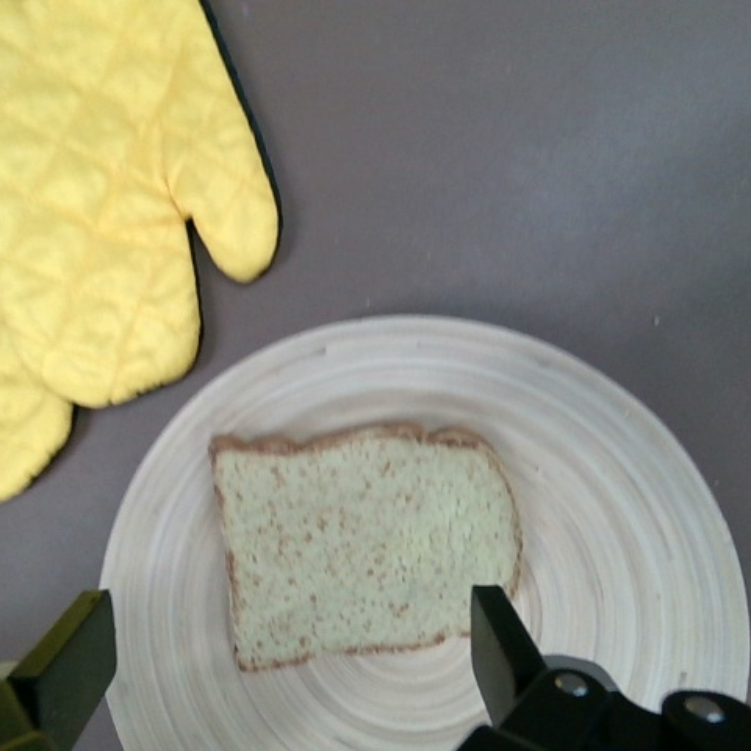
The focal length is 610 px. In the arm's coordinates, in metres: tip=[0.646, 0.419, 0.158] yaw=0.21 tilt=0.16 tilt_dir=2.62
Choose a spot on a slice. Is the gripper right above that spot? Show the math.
Slice: at (363, 532)
Where the gripper would land: (340, 502)
Gap right in the picture ~ 0.010 m
Gap up in the picture ~ -0.015 m
Picture right, in the arm's axes = (cos(yaw), sin(yaw)) = (cos(0.21), sin(0.21)) = (0.978, 0.208)
Picture up, in the arm's axes = (-sin(yaw), cos(yaw)) = (-0.208, 0.978)
Move = gap right * picture right + gap up * picture up = 0.010 * (0.978, 0.208) + (-0.015) * (-0.208, 0.978) = (0.013, -0.013) m
Target = tip + move = (0.646, 0.419) + (0.013, -0.013) = (0.659, 0.406) m
Distance to move = sqrt(0.013**2 + (-0.013)**2) = 0.018 m
Lined up (within 0.02 m)? 0.018 < 0.02, so yes
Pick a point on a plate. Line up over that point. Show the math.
Plate: at (631, 587)
Where the gripper would land: (340, 502)
Gap right in the picture ~ 0.137 m
Gap up in the picture ~ -0.044 m
Picture right, in the arm's axes = (cos(yaw), sin(yaw)) = (cos(0.21), sin(0.21)) = (0.978, 0.208)
Picture up, in the arm's axes = (-sin(yaw), cos(yaw)) = (-0.208, 0.978)
Move = gap right * picture right + gap up * picture up = 0.137 * (0.978, 0.208) + (-0.044) * (-0.208, 0.978) = (0.143, -0.015) m
Target = tip + move = (0.646, 0.419) + (0.143, -0.015) = (0.789, 0.404) m
Distance to move = sqrt(0.143**2 + (-0.015)**2) = 0.144 m
Lined up to begin with (within 0.02 m)? 0.144 >= 0.02, so no
